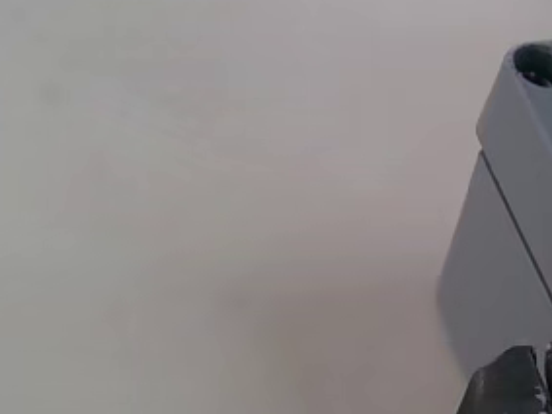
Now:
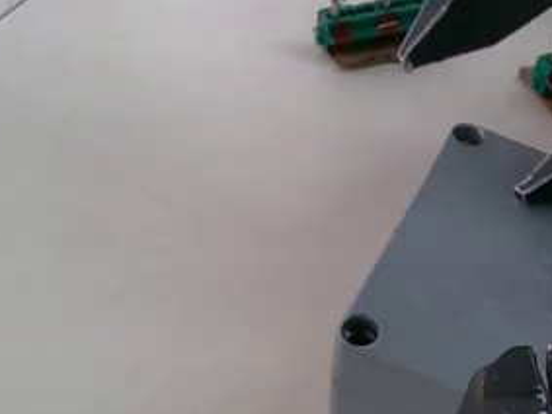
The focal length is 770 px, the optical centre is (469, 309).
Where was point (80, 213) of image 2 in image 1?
[200, 60]
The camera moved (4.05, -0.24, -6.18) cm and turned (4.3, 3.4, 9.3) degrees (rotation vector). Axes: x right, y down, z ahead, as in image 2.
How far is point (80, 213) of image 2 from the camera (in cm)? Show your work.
Match in image 1: (200, 60)
Lens distortion: small
Corrected for the turn = (200, 60) rotated by (-4.3, -3.4, -9.3) degrees = (121, 167)
Disparity in y = 167 − 213 = -46 px
Pixels from centre = 167 − 309 = -142 px
Depth = (focal length × move down − pixels from centre × move ahead) ÷ disparity = (770 × (-0.24) − (-142) × (-6.18)) ÷ (-46) = (-184.8 − 877.56) ÷ (-46) = -1062.36 ÷ (-46) = 23.1 cm
